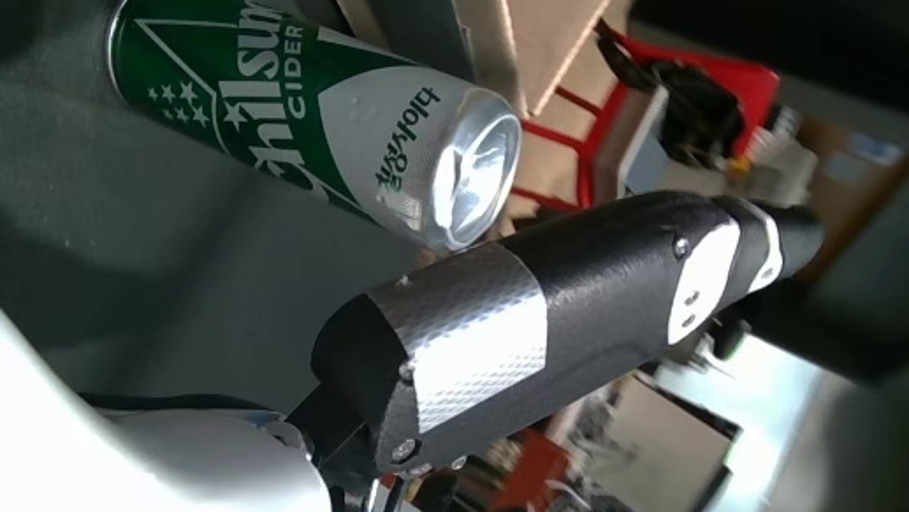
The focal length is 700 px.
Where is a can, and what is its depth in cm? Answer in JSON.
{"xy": [322, 125], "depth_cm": 20.2}
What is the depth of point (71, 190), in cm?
23.8
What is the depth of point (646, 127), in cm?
223.1
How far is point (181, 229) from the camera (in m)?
0.296
